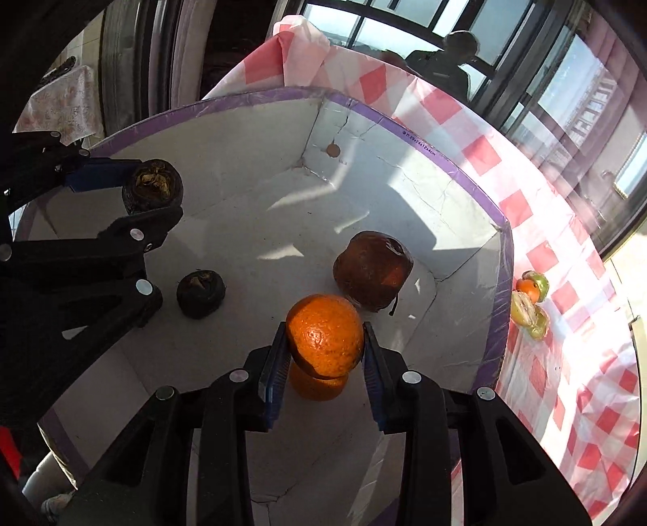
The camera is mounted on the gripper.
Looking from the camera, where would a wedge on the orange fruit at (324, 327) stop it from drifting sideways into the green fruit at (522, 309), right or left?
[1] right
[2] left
[1]

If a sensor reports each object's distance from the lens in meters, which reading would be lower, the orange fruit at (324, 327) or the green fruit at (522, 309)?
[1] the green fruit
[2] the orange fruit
[2]

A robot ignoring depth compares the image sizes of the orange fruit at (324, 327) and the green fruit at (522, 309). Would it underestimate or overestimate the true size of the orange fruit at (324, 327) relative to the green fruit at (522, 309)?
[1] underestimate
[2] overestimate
[2]

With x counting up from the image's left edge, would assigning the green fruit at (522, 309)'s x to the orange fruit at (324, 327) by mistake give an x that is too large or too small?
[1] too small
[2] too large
[2]

